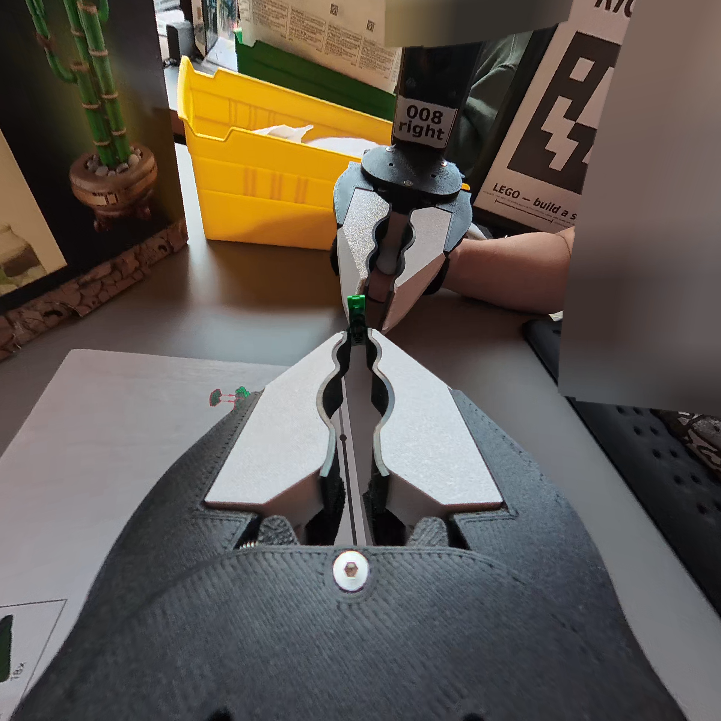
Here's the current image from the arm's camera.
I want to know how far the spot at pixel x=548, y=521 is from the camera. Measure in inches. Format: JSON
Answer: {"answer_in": 2.4}
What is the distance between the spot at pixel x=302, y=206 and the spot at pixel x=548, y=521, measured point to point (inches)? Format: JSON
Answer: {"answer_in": 12.5}
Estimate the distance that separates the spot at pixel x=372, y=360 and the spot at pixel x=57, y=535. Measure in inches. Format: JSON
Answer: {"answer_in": 6.1}
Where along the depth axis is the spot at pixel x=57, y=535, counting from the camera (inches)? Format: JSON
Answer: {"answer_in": 5.2}
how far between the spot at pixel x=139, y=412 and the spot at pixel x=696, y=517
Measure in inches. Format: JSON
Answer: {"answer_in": 15.1}
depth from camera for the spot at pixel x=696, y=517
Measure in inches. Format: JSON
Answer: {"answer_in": 8.6}
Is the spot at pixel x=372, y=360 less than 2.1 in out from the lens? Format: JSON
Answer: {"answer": false}
